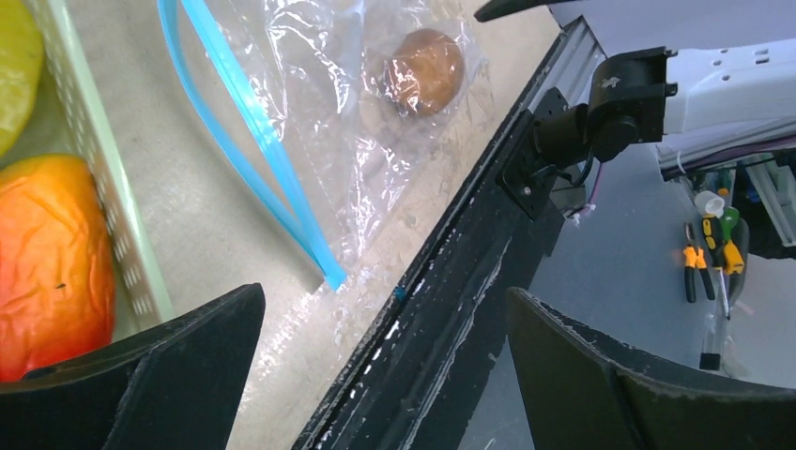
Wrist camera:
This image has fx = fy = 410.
- Relative to the yellow fruit located at (25, 79), does the brown fruit located at (423, 77) belong to the foreground or the background of the shot?
- the background
- Considering only the yellow fruit located at (25, 79) and the brown fruit located at (423, 77), is the yellow fruit located at (25, 79) in the background or the foreground?
- the foreground
- Sliding the brown fruit located at (423, 77) toward the yellow fruit located at (25, 79)? Push it right or left, as the camera sees it?
- left
- A person stands in front of the camera, facing it. Which of their hands, left or right, is nearer to the yellow fruit located at (25, 79)?
- right
